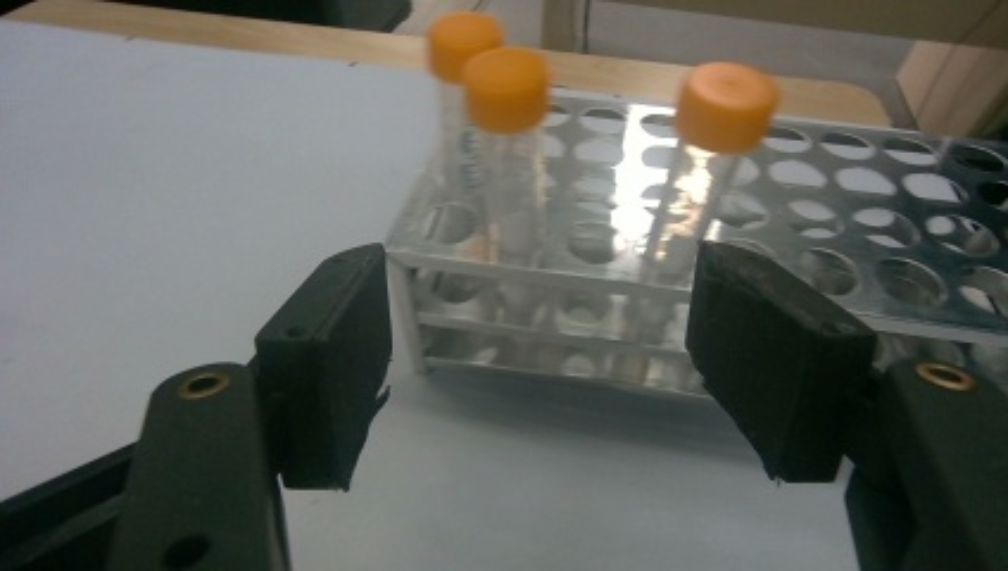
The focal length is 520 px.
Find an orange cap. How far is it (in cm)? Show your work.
Pixel: (728, 96)
Endpoints: (681, 92), (769, 122)
Span in pixels = √((769 - 681)² + (122 - 92)²) = 93 px
True span ≈ 1.9 cm
Distance = focal length · true span / span in pixels = 520 · 1.9 / 93 = 10.6 cm
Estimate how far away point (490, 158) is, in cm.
13.3
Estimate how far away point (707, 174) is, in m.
0.12
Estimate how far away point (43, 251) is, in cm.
26.4
